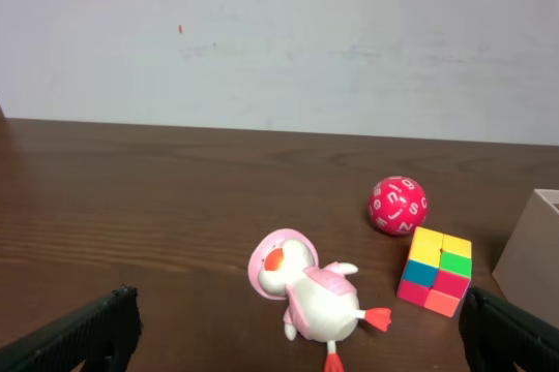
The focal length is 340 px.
Measured from the camera, the colour cube seen at (434, 283) is 28 cm away.
The separation between the fingertips and the red toy seen at (398, 203) measures 27 cm.
